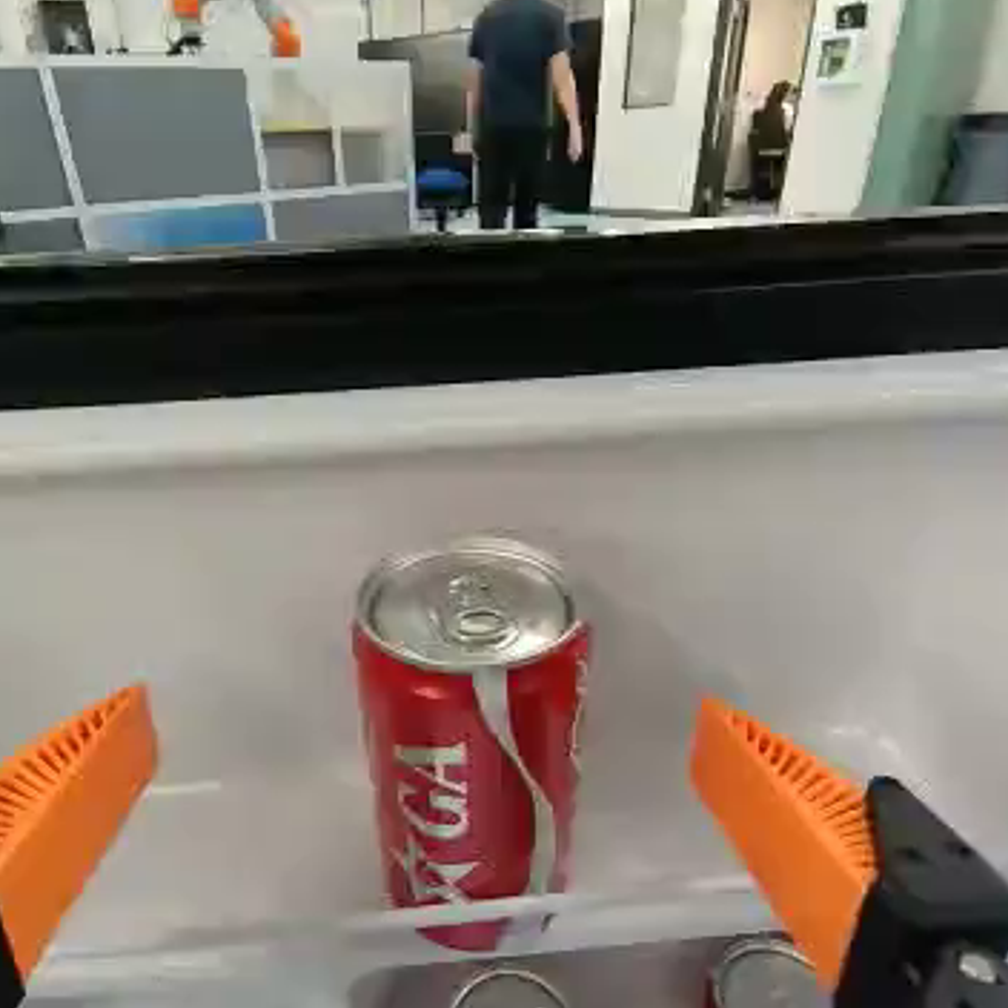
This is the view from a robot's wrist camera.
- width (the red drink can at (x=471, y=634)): 50mm
